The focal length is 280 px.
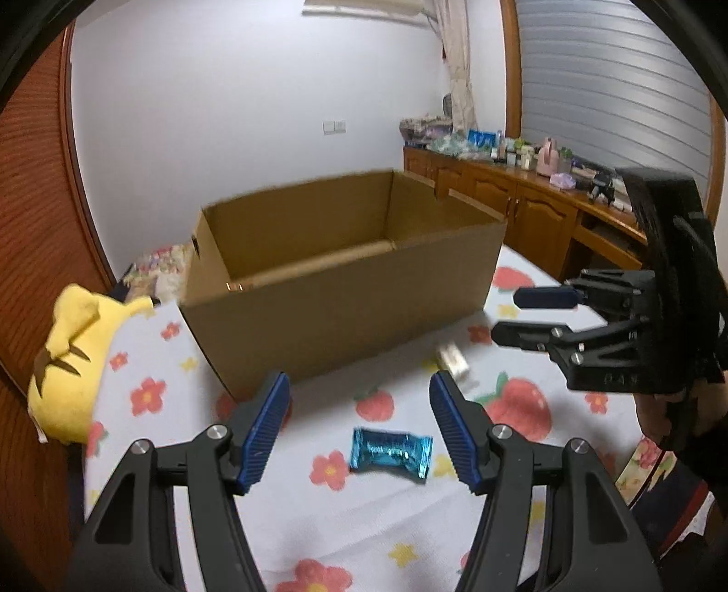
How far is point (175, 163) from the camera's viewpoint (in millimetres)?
1436

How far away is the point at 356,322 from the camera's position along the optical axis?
0.779 ft

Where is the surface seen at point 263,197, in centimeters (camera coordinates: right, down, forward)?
(-13.9, -13.7, 35.7)

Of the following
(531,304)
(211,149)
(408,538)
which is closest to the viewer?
(408,538)

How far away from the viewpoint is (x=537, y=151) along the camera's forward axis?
132.2 centimetres

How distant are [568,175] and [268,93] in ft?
6.162

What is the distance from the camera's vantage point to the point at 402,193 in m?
0.409

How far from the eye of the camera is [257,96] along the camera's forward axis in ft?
4.707

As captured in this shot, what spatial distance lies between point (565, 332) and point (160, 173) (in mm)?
2161

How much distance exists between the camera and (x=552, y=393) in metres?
0.227

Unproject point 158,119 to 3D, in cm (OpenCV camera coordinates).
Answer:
(-134.2, -117.6, 119.9)

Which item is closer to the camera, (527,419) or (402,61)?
(527,419)

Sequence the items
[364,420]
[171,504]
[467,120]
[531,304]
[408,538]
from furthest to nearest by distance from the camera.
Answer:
[467,120] > [364,420] > [531,304] > [408,538] > [171,504]

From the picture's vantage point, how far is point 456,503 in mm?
159

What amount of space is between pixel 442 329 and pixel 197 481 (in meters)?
0.289

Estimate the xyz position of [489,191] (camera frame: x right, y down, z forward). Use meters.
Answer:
(0.724, -0.605, 1.435)

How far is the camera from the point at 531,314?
322 mm

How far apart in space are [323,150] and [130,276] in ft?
5.072

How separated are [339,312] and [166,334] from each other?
0.262 m

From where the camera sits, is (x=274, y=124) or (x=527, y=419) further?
(x=274, y=124)

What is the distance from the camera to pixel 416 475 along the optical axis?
0.595ft

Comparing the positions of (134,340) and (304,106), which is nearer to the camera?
(134,340)

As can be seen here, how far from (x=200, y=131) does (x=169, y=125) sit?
0.237 metres
